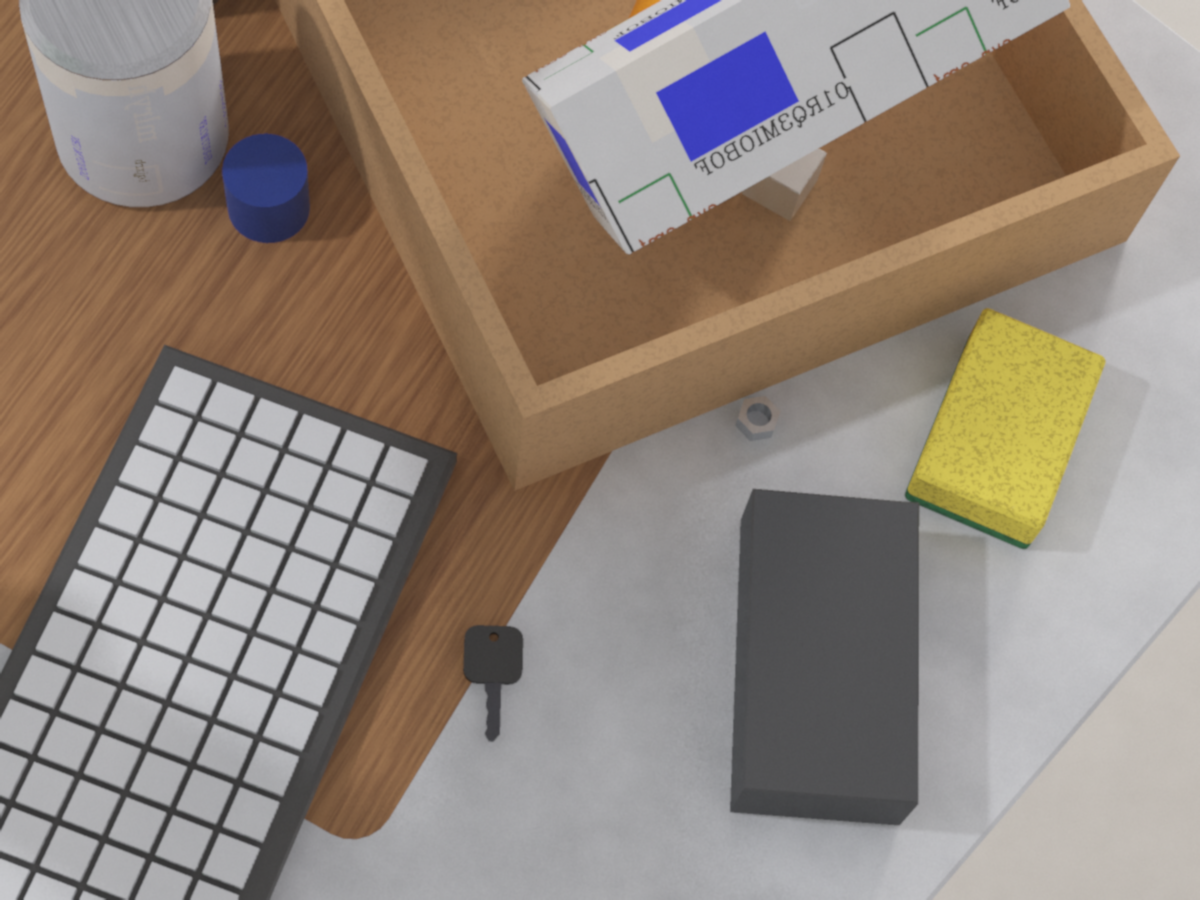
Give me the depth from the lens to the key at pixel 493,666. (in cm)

~89.8 cm

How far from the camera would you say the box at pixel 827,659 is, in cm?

~87.6 cm

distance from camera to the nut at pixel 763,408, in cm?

~95.1 cm

